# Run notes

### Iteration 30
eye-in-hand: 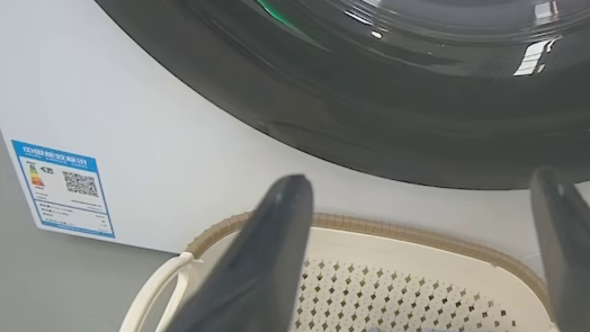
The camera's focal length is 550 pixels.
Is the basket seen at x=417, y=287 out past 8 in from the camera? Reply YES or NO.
YES.

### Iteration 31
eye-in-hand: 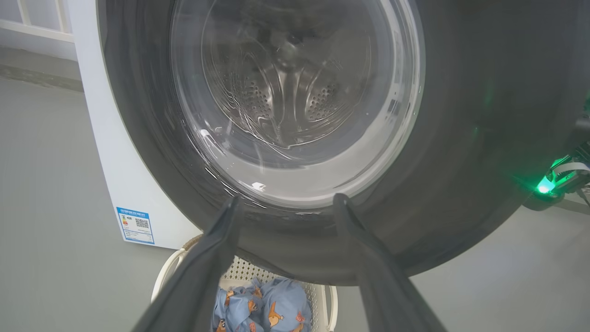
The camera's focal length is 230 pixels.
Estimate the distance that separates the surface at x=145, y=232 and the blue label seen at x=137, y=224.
1 in.
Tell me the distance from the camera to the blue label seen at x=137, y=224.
19 in.
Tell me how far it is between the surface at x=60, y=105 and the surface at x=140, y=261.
36 in.

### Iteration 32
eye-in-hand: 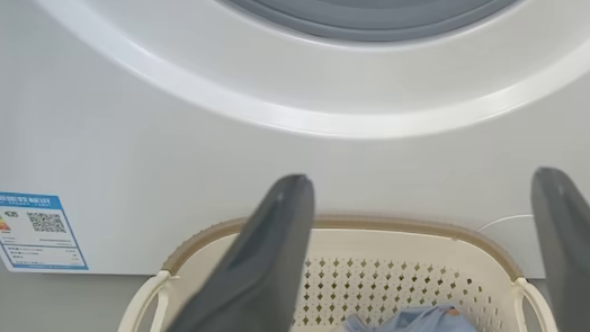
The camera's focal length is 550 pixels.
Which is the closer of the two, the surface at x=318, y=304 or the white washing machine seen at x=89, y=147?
The white washing machine seen at x=89, y=147.
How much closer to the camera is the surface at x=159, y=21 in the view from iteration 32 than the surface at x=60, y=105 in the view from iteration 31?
21 in.
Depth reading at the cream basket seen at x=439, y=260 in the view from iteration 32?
20 in.

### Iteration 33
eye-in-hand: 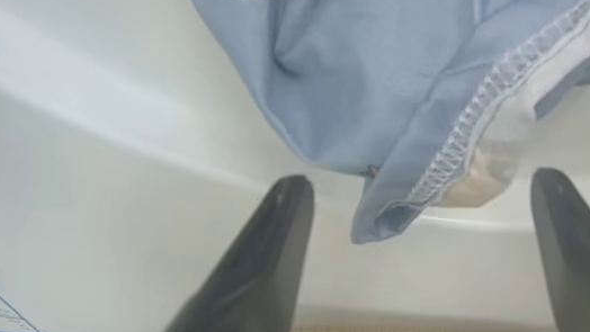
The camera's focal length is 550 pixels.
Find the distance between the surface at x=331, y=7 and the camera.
6 in.
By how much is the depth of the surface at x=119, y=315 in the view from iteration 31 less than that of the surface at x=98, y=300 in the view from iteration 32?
7 in.
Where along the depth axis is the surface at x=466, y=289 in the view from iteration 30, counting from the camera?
18 in.
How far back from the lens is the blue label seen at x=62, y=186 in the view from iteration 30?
20 in.
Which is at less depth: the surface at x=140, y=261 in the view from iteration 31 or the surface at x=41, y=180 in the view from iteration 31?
The surface at x=140, y=261 in the view from iteration 31.
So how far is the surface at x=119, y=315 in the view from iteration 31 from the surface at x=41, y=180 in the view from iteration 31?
19 in.
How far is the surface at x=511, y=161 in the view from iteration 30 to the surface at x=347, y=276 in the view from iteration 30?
8 in.
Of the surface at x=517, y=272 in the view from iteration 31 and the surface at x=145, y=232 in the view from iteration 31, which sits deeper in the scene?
The surface at x=517, y=272 in the view from iteration 31.
